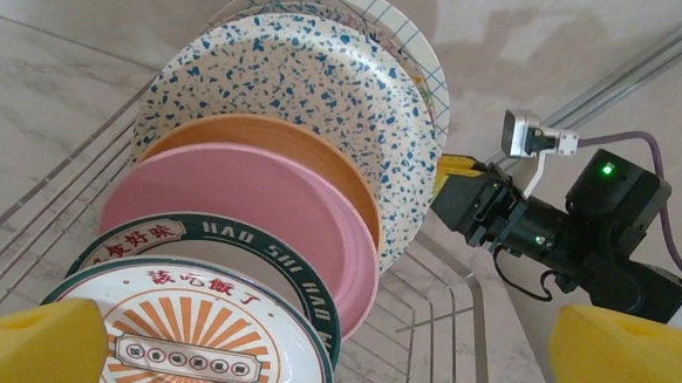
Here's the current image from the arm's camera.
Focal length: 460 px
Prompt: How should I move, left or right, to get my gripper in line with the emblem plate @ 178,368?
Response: left

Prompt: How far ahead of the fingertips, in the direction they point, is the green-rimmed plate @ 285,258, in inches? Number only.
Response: 5.9

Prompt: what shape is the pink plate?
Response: round

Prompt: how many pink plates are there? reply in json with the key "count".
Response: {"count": 1}

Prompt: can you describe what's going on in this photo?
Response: a bunch of plates in different colors and patterns are standing in a wire rack on a pale marbled surface. a black robot arm with a camera and yellow fingers is reaching in from the right, up against the plates. parts of two more yellow fingers show at the bottom corners.

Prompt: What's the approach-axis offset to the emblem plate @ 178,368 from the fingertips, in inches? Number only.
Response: 4.7

